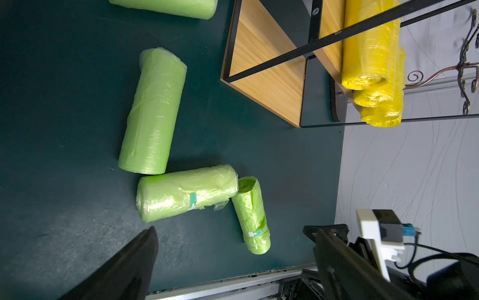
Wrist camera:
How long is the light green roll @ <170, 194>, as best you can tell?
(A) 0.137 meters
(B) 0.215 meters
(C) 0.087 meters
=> A
